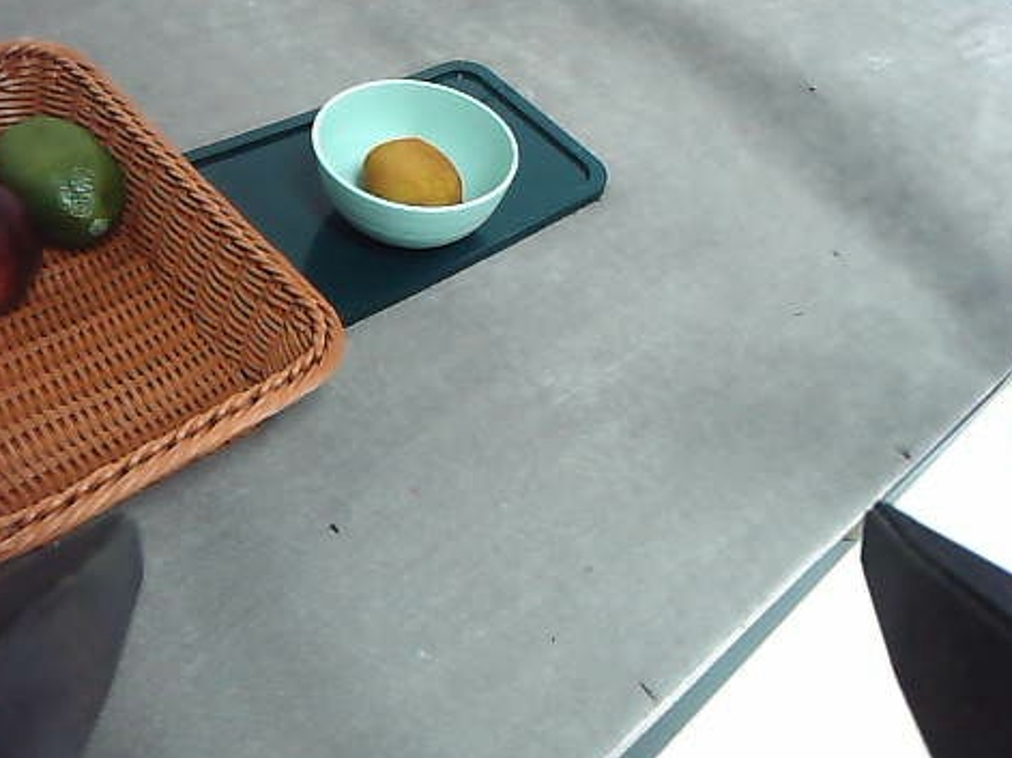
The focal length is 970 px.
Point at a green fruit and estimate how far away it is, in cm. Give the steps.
Position in the image: (48, 159)
Endpoints: (18, 123), (106, 231)
Apparent size = √((106 − 18)² + (231 − 123)²) = 139 px
Actual size ≈ 7.4 cm
Depth = focal length × actual size / apparent size = 970 × 7.4 / 139 = 51.6 cm
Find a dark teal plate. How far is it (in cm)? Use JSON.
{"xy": [263, 170], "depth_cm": 61.3}
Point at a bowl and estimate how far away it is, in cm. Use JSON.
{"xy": [372, 112], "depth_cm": 61.0}
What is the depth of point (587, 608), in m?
0.45
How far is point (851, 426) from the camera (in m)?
0.56
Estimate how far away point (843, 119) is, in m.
0.78
